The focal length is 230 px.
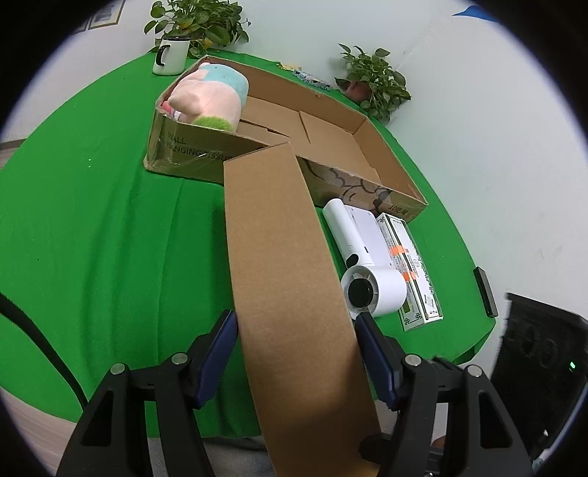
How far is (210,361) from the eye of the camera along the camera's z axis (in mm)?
76

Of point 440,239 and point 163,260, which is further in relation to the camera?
point 440,239

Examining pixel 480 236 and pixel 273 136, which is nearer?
pixel 273 136

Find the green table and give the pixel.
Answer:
(92, 219)

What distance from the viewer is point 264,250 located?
0.13m

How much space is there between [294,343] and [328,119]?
1.927 feet

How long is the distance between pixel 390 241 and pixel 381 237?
1.5 cm

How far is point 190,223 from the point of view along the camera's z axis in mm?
209

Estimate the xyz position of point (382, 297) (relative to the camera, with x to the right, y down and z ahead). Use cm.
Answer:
(8.6, 4.5, 21.1)

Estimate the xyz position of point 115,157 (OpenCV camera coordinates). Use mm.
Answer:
(-231, -123, 199)

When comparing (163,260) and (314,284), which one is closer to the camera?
(314,284)

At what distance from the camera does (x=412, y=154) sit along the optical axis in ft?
2.91

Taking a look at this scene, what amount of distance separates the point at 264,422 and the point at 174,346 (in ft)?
0.32

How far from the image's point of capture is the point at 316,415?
0.09m

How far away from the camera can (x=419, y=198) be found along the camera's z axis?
37.4cm

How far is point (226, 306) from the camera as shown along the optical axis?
0.608ft

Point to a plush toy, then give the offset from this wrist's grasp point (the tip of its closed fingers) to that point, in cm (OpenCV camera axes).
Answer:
[209,97], offset (-9.5, -20.6, 6.0)

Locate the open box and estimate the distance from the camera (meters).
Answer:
(382, 165), 0.465 meters

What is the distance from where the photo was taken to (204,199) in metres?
0.23

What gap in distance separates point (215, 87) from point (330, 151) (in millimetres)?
289

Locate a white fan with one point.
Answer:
(367,264)
